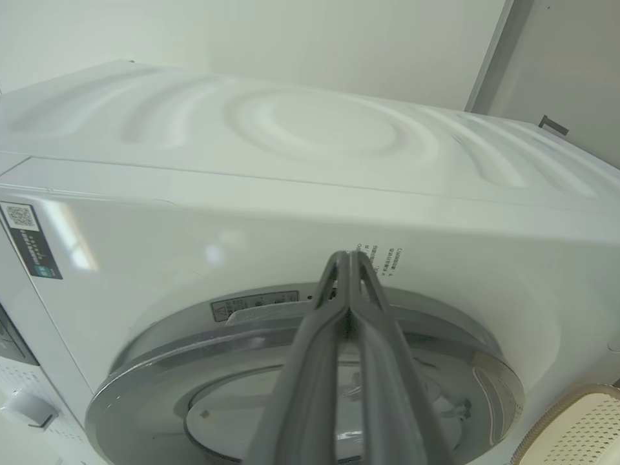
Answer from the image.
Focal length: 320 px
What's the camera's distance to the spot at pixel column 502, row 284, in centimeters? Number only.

24.1

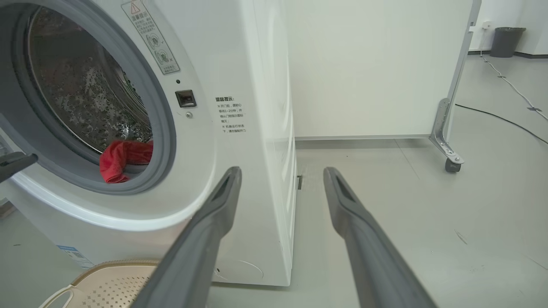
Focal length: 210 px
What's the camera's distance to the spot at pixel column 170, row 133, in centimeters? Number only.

28.7

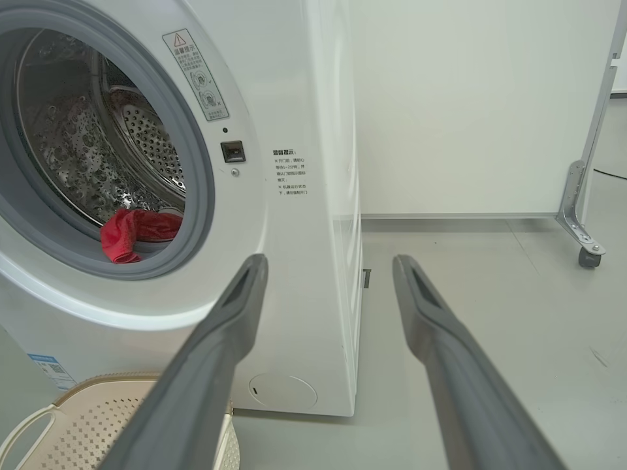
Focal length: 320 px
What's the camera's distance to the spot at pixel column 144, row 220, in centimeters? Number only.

49.3

